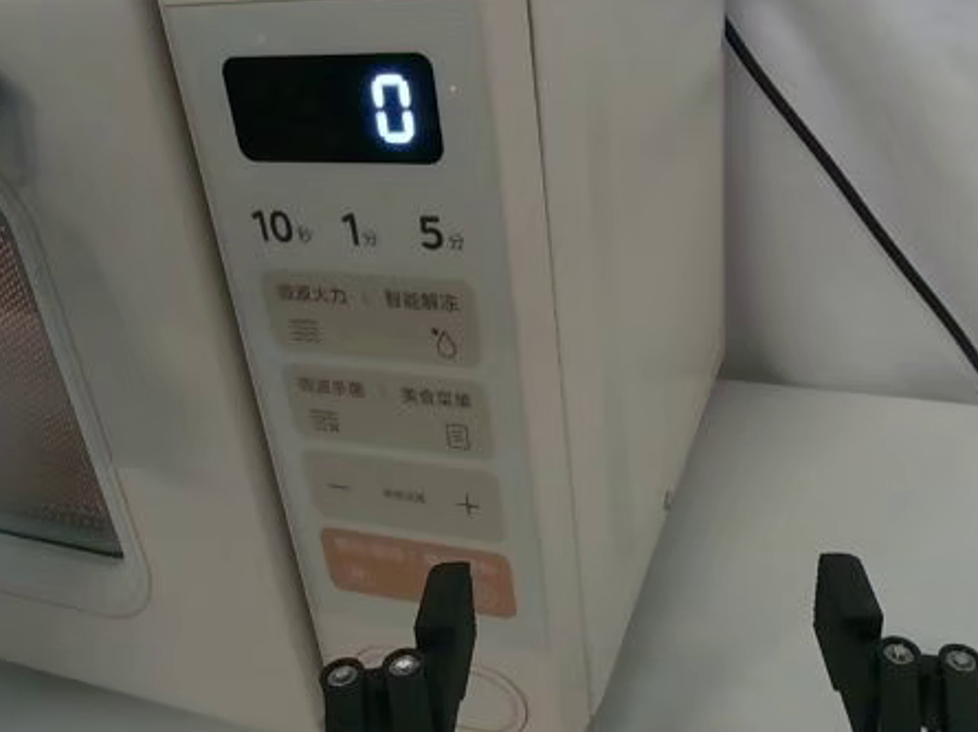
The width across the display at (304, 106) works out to 23 mm.
